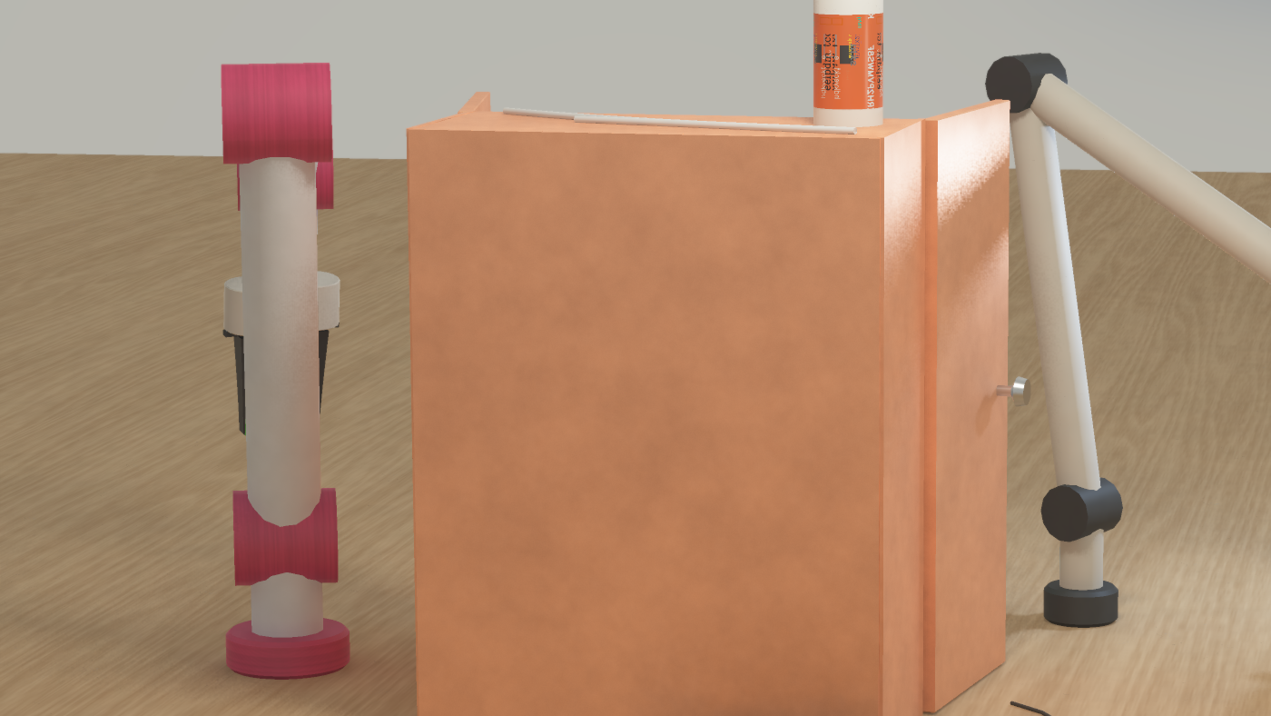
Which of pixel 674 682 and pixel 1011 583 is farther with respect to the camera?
pixel 1011 583

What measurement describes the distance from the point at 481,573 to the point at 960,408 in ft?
1.502

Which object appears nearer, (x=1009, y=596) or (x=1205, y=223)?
(x=1205, y=223)

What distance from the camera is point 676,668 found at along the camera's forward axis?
10.119ft

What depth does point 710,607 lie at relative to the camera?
306.8 cm

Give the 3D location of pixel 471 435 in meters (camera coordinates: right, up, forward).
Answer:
(-0.140, -0.066, 3.103)

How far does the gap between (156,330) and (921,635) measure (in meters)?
2.523

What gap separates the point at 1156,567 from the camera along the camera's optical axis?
379.8 centimetres

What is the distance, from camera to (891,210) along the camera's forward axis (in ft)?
9.863

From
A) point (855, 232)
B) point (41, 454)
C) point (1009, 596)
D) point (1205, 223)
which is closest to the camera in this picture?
point (855, 232)

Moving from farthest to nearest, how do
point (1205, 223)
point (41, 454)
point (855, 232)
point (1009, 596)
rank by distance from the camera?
point (41, 454) > point (1009, 596) > point (1205, 223) > point (855, 232)

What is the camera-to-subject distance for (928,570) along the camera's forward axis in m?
3.190

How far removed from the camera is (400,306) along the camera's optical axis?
18.776 ft

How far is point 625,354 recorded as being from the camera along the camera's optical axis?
3.054 m

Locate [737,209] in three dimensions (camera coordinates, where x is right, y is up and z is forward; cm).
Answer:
(8.5, 12.3, 300.7)

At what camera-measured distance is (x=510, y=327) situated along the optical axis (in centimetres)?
307.8

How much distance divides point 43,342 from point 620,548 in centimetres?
247.5

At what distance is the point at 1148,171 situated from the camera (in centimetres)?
342.5

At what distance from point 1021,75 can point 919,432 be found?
49.8 centimetres

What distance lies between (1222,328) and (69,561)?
216.4cm

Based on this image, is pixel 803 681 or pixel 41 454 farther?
pixel 41 454

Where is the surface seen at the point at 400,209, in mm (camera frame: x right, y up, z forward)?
(-454, 287, 7017)

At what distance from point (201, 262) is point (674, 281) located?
333.5cm
